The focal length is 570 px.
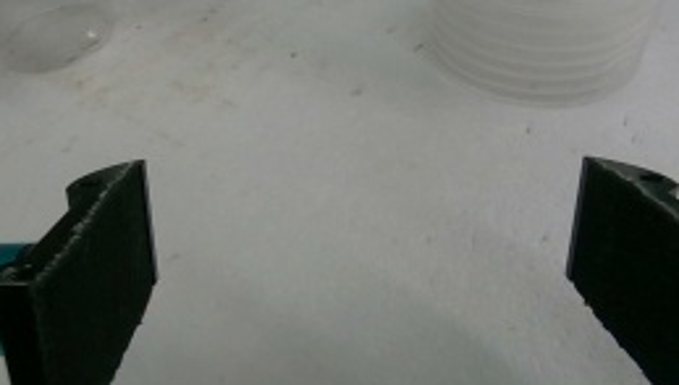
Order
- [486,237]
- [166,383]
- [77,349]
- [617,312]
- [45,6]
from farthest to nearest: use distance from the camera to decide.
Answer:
[45,6] → [486,237] → [166,383] → [617,312] → [77,349]

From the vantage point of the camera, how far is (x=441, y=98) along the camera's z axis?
7.26 inches

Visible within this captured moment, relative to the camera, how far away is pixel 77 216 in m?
0.077

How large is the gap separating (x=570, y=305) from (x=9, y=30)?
7.84 inches

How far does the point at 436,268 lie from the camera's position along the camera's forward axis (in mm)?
143

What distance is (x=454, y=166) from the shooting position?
0.165 meters

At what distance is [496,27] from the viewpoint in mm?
167

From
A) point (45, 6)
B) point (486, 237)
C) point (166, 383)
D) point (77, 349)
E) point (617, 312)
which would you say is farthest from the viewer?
point (45, 6)

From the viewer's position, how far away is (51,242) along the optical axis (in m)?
0.072

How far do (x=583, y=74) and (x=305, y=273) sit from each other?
10.2 centimetres

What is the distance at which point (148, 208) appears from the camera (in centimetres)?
9.9

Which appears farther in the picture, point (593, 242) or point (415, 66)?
point (415, 66)

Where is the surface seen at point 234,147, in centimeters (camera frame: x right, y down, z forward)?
(-3.2, -1.4, 17.2)

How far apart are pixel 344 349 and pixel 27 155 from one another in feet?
0.389

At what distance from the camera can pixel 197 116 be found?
183 millimetres

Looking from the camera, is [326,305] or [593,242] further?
[326,305]

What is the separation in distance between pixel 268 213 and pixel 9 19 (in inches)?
4.85

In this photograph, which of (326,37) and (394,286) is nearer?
(394,286)

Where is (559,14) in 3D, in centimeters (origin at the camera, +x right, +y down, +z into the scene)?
(6.0, -4.9, 15.7)

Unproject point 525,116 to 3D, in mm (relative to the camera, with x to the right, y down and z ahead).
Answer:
(57, -23, 178)

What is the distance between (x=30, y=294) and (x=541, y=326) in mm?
108

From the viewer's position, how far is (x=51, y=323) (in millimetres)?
65

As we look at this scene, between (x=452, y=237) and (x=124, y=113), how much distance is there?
0.113m
